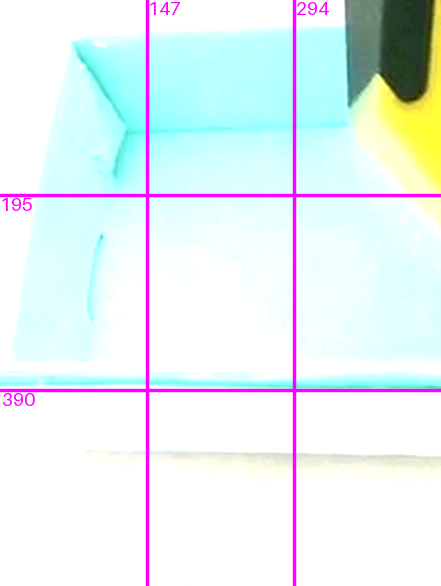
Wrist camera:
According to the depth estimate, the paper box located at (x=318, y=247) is 9.8 inches from the camera.
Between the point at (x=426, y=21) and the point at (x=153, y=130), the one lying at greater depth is the point at (x=153, y=130).
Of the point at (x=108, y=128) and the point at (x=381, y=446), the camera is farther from the point at (x=108, y=128).
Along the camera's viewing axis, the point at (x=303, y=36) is 9.9 inches out.
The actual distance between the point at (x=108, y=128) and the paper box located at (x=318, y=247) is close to 2.9 inches.
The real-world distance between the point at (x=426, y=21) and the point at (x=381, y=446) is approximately 5.7 inches.
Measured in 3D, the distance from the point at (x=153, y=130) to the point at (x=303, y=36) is 2.1 inches.
